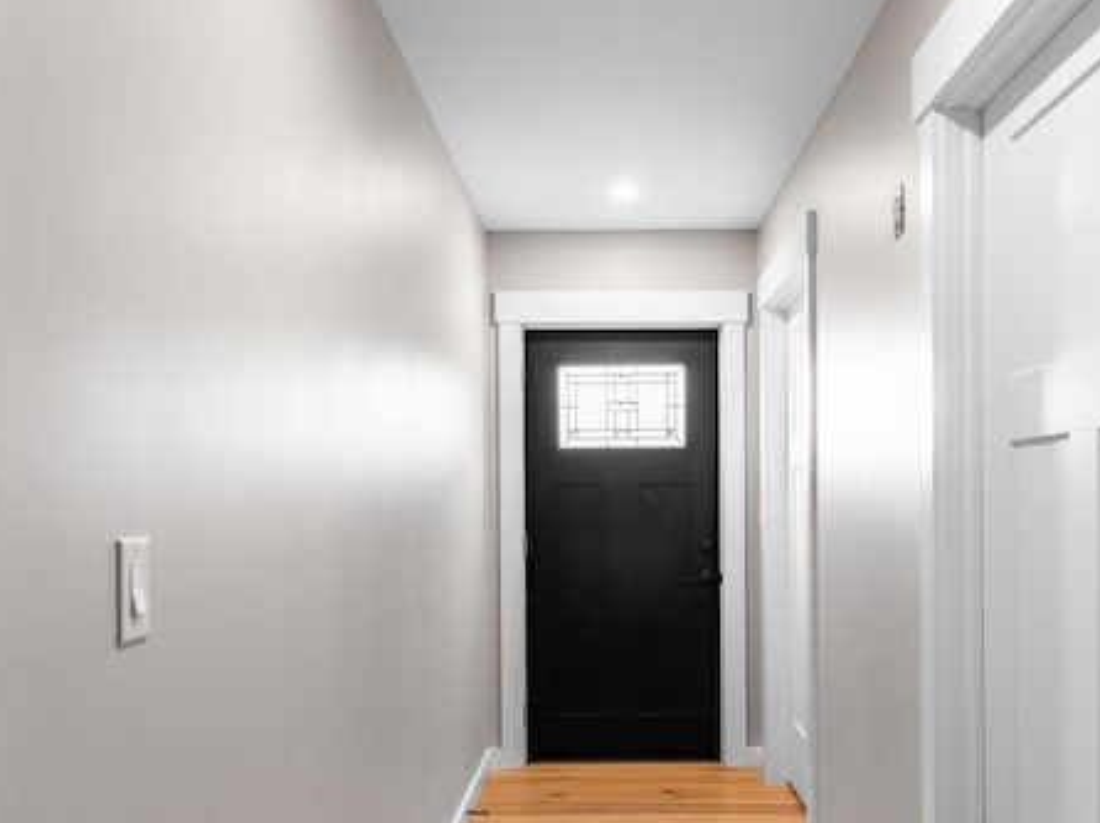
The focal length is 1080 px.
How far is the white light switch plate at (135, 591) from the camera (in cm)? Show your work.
Edge pixels: (133, 536), (134, 644)
Real span ≈ 11.7 cm
Span in pixels = √((134 - 133)² + (644 - 536)²) = 108 px
Depth = focal length × real span / span in pixels = 1080 × 11.7 / 108 = 117.0 cm
